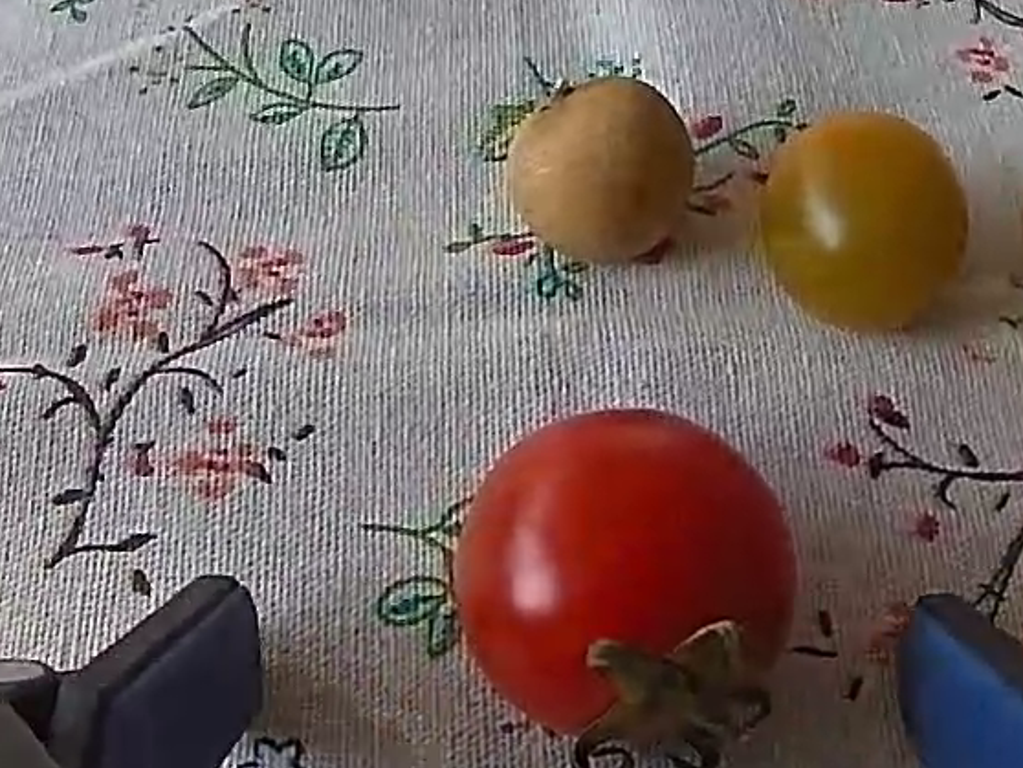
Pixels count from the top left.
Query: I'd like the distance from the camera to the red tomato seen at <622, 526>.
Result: The red tomato seen at <622, 526> sits about 13.3 cm away.
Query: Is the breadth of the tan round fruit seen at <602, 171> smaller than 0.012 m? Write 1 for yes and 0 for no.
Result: 0
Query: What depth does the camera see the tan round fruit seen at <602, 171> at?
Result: Depth: 17.5 cm.
